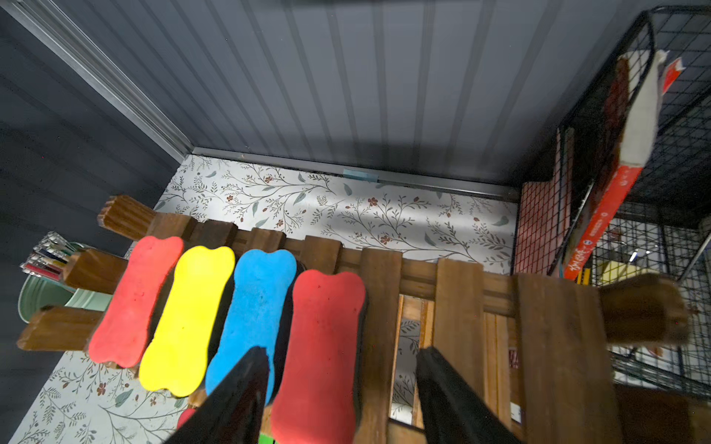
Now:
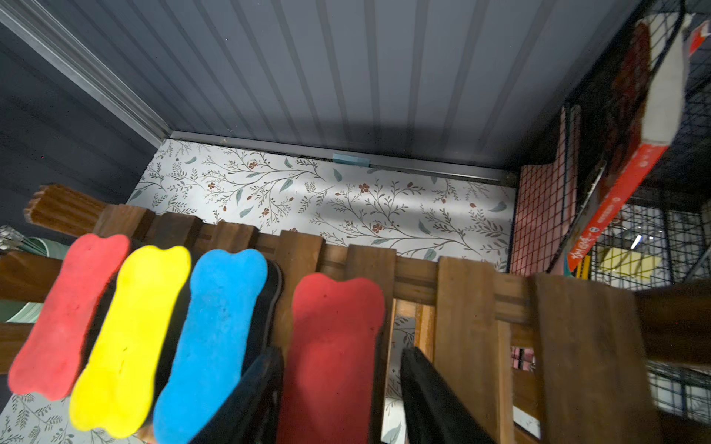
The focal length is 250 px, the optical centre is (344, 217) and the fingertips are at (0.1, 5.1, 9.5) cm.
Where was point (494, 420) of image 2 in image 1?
[482, 389]
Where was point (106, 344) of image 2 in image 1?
[167, 323]
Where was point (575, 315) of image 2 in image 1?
[549, 306]
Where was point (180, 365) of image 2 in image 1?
[226, 339]
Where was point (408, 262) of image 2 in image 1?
[412, 263]
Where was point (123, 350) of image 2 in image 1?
[182, 328]
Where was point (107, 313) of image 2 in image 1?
[167, 299]
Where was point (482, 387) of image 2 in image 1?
[472, 363]
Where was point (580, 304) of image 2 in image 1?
[553, 297]
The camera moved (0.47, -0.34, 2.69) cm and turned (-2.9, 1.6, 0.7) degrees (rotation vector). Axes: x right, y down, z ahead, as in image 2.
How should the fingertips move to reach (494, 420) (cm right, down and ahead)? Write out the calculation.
Same point in image 1: (482, 389)
Lens distortion: small
Corrected for the turn = (482, 389) rotated by (2.9, -1.6, -0.7) degrees = (471, 367)
Parallax in y = 367 - 420 = -53 px
Pixels from centre = 367 - 217 = 150 px
Depth = (focal length * move down - pixels from centre * move ahead) / parallax = (250 * (-0.34) - 150 * 2.69) / (-53) = (-85 - 403.5) / (-53) = -488.5 / (-53) = 9.2 cm
Right of the camera ~ 5.6 cm
Down from the camera ~ 7.0 cm
From the fingertips = (right, down, depth) - fingertips = (5.6, 7.0, 9.2) - (0.1, 5.1, 9.5) = (5.5, 1.9, -0.3) cm
Is that point where the fingertips would close? no
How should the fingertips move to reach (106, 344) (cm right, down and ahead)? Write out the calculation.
Same point in image 1: (167, 323)
Lens distortion: small
Corrected for the turn = (167, 323) rotated by (2.9, -1.6, -0.7) degrees = (161, 313)
Parallax in x = 161 - 106 = 55 px
Pixels from centre = 161 - 344 = -183 px
Depth = (focal length * move right - pixels from centre * move ahead) / parallax = (250 * 0.47 - (-183) * 2.69) / 55 = (117.5 - (-492.27)) / 55 = 609.77 / 55 = 11.1 cm
Right of the camera ~ -10.6 cm
Down from the camera ~ 5.3 cm
From the fingertips = (right, down, depth) - fingertips = (-10.6, 5.3, 11.1) - (0.1, 5.1, 9.5) = (-10.7, 0.2, 1.6) cm
Is that point where the fingertips would close? no
